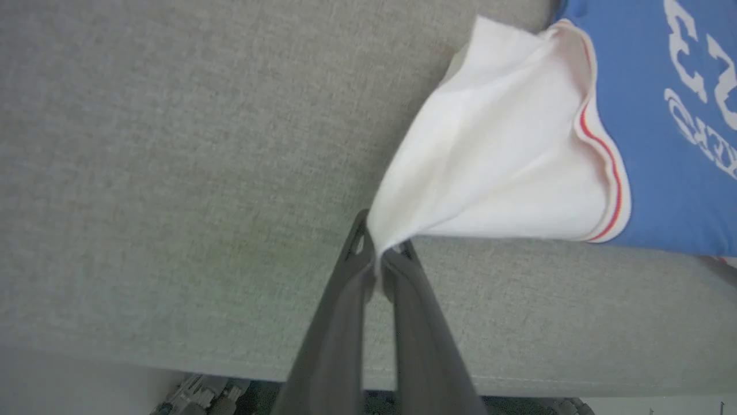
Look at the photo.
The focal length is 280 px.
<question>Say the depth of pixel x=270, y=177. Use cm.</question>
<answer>11.0</answer>
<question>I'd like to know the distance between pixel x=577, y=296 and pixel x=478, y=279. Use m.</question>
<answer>0.071</answer>
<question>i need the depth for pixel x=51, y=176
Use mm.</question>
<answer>90</answer>
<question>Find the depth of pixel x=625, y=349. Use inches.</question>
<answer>7.0</answer>
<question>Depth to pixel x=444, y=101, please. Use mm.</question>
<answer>111</answer>
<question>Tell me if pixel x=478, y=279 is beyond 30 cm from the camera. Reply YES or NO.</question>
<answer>NO</answer>
